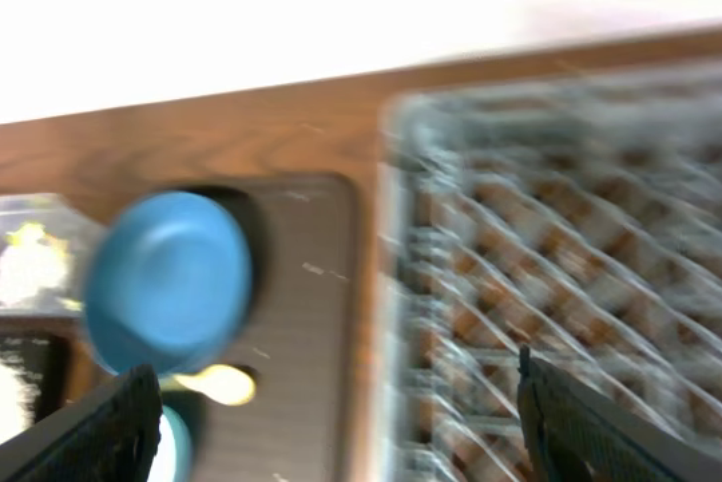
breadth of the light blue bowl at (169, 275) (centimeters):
18.5
